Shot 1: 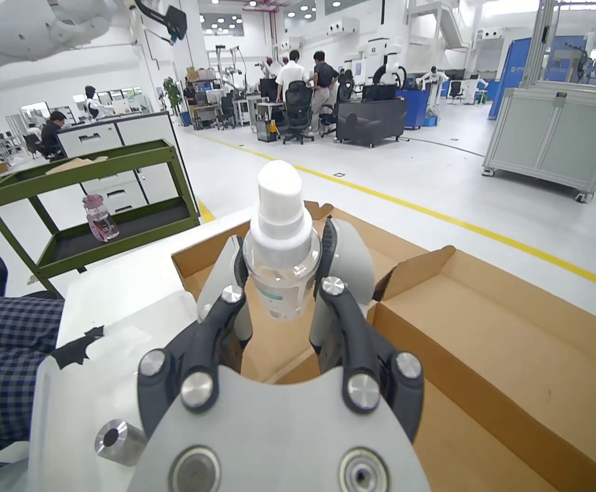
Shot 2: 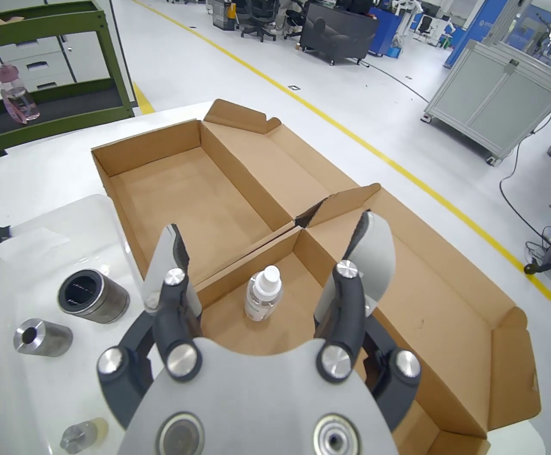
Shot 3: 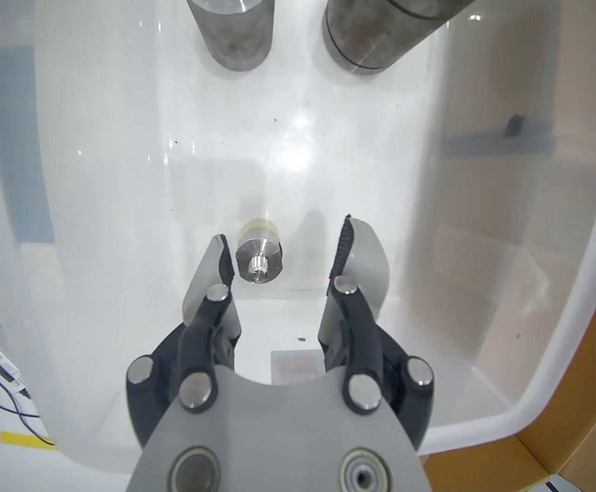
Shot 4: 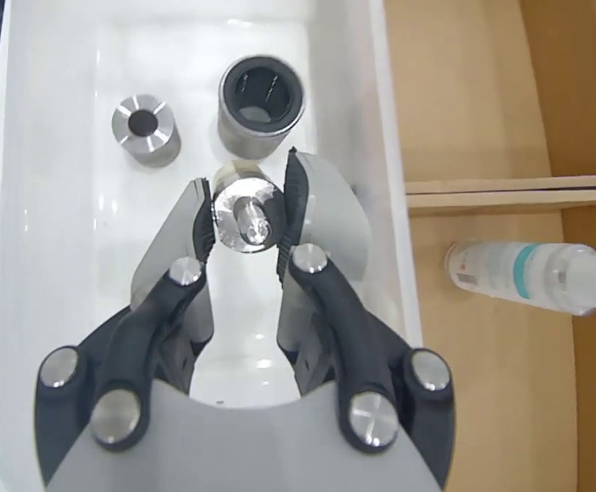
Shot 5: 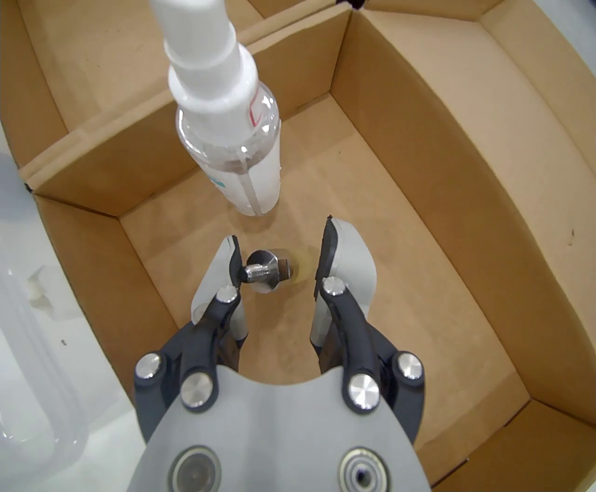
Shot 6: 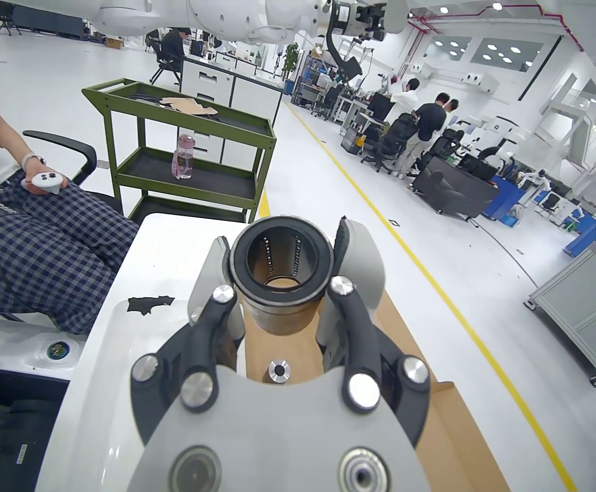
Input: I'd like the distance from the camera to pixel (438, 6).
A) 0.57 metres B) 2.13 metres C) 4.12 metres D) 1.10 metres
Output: C
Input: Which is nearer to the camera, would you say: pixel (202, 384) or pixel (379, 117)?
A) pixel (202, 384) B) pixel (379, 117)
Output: A
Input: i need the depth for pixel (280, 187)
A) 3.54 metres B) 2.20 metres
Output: B
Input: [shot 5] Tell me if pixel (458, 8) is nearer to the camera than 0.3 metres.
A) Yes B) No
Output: A
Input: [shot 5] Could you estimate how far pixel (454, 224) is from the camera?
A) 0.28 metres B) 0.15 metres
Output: B
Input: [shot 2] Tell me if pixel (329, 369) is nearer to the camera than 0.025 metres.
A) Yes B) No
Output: B
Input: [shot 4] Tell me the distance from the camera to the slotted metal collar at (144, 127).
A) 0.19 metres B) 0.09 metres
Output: A
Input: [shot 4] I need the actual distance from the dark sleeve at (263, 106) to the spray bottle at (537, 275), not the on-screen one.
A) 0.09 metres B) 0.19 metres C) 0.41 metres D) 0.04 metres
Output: B
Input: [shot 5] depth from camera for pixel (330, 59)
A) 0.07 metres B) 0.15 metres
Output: B
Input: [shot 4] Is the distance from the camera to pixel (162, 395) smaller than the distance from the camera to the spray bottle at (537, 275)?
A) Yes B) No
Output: A
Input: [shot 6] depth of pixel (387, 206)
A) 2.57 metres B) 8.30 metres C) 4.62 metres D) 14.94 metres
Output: A
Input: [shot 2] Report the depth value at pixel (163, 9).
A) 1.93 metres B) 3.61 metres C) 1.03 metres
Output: B
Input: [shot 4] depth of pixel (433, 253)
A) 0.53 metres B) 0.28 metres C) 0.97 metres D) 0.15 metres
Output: B
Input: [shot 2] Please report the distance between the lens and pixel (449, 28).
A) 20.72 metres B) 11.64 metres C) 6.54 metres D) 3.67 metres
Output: D
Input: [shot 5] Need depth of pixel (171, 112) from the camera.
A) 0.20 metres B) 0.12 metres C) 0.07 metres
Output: B
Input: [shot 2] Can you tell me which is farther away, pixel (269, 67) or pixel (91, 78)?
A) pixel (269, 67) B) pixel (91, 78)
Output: A
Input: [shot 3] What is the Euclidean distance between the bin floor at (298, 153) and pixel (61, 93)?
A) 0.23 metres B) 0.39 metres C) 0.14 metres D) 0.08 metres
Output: C
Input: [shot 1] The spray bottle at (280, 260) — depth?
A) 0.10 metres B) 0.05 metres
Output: A
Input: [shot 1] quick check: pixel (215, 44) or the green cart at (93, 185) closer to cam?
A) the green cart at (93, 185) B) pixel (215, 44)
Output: A
